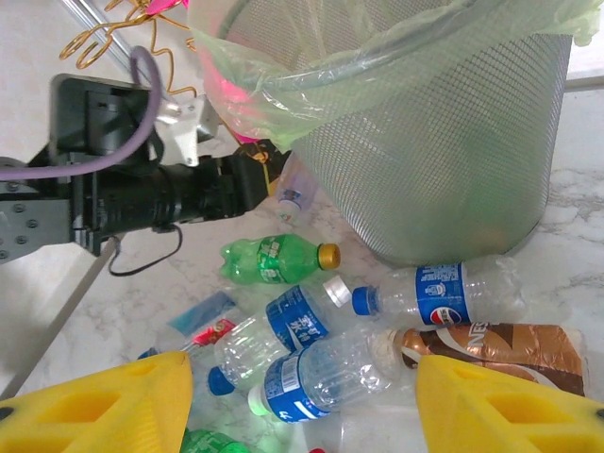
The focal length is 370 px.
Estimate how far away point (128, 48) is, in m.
0.754
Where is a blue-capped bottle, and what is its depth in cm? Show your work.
Pixel: (477, 290)
Opposite edges: (353, 298), (520, 288)
Span in the image = sqrt((520 - 353)^2 + (298 - 288)^2) = 167 px
Actual span ≈ 15.3 cm
Distance from the camera = focal length * actual span / span in the image = 370 * 15.3 / 167 = 33.9 cm
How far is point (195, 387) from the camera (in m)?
0.424
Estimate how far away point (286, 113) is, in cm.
22.7
